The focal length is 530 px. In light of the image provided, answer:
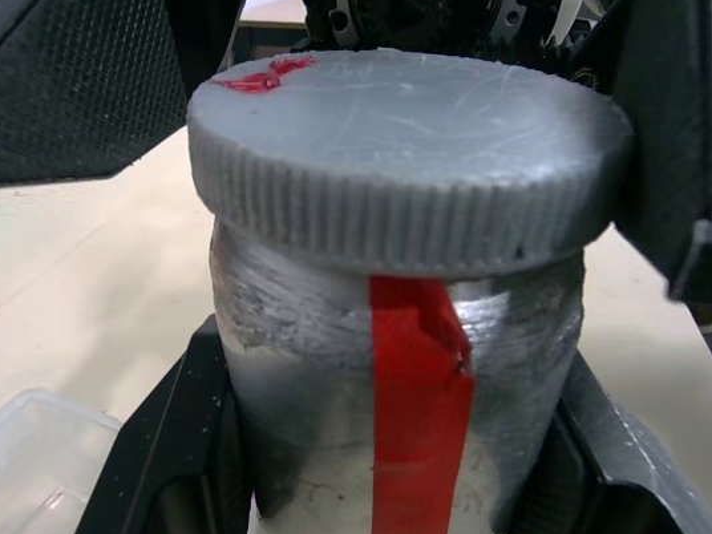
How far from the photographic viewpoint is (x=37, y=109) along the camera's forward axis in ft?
0.205

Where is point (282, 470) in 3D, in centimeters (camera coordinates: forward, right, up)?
(6.4, -0.9, -2.6)

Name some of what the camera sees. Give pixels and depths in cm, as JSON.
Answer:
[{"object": "jar", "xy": [399, 404], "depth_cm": 5.5}]

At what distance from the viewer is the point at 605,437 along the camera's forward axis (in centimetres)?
6.2

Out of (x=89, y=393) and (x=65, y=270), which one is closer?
(x=89, y=393)

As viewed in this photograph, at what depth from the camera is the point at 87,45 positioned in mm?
65

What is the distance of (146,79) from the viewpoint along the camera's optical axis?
76mm

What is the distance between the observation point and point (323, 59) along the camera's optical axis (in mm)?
76

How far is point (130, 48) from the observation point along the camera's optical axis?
72 millimetres

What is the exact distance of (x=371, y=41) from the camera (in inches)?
4.53

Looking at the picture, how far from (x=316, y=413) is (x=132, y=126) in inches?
2.02

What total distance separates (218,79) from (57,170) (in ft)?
0.082

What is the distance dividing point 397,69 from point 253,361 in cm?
4.2

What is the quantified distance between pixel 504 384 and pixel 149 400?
44mm

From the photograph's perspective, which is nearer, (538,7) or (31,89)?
(31,89)

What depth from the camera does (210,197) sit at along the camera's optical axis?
0.179 feet

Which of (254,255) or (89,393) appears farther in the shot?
(89,393)

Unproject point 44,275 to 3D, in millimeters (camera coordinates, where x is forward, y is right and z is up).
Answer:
(332, -205, -6)
